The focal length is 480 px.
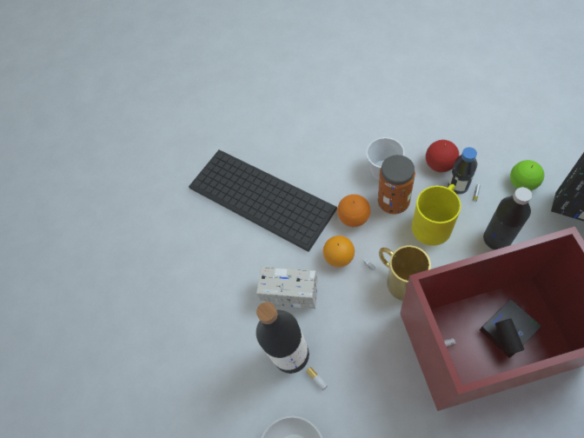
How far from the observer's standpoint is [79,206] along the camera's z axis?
123.2 cm

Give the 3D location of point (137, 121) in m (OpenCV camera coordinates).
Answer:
(-0.433, -0.275, 1.346)

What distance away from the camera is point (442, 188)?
1.004 metres

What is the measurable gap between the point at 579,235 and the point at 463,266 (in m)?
0.205

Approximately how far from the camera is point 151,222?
1.182 metres

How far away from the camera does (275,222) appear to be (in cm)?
111.9

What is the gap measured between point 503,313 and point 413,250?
218mm

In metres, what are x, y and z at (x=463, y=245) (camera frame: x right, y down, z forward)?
(0.383, 0.059, 1.051)

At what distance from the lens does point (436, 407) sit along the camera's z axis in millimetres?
897

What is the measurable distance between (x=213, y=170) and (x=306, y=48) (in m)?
0.490

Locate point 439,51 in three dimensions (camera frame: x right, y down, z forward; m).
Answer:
(0.416, -0.472, 1.331)

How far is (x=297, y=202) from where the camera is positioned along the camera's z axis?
1138mm

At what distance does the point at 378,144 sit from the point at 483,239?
1.067ft

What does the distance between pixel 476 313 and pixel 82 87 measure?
1.255m

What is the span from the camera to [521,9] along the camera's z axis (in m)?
1.368

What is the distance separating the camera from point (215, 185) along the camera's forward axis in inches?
46.84

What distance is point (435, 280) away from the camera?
2.720ft
